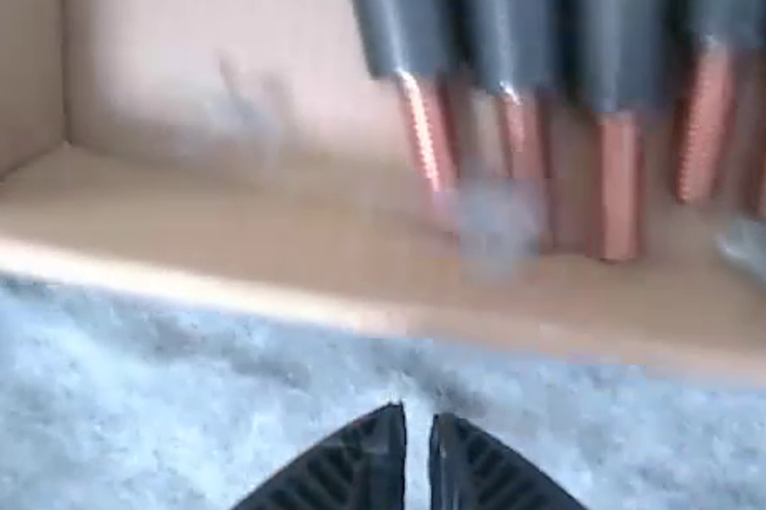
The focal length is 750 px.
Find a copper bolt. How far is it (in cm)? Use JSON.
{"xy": [616, 189], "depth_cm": 14.4}
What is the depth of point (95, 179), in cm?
14.6
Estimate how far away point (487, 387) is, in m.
0.172
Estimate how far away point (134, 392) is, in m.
0.174
